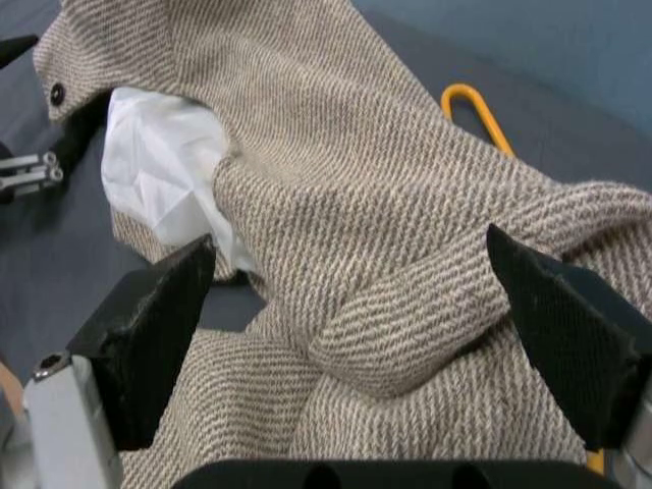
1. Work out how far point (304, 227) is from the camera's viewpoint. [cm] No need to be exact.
20 centimetres
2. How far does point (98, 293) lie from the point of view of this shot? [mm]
298 millimetres
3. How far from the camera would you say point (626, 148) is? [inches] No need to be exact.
16 inches
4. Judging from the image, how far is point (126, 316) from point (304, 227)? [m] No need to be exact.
0.13 metres
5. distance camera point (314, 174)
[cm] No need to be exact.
24 centimetres
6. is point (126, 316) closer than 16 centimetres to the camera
yes
